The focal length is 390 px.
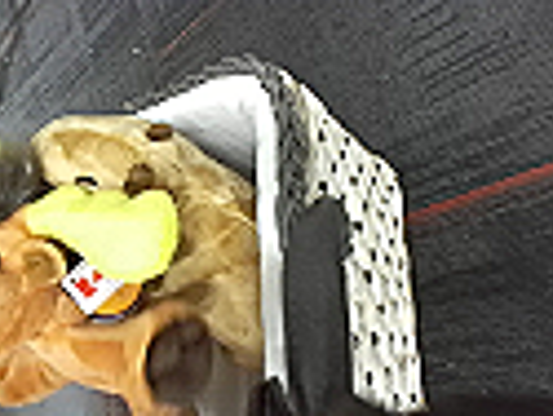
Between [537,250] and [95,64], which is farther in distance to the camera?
[95,64]

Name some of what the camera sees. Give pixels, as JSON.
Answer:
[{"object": "brown plush toy", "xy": [33, 285]}]

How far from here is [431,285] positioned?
362 mm

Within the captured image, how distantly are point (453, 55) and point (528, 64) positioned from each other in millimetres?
56

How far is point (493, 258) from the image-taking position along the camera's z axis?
0.339 m

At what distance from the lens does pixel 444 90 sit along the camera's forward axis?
0.361 meters

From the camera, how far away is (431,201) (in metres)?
0.363

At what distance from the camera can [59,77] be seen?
66.4 cm

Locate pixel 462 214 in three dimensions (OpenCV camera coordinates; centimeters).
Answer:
(15.8, 0.6, 35.0)

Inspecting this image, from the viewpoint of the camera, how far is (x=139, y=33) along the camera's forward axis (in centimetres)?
56.7

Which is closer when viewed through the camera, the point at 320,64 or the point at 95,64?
the point at 320,64

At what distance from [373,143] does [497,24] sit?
13.5cm

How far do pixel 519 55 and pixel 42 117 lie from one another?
739 millimetres

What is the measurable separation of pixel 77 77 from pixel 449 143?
0.594 meters

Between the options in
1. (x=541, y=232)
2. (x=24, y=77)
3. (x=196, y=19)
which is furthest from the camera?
(x=24, y=77)

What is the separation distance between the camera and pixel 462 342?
34.9 cm

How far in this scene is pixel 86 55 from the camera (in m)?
0.628

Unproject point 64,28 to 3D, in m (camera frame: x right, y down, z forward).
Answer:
(-0.385, -0.326, 0.662)
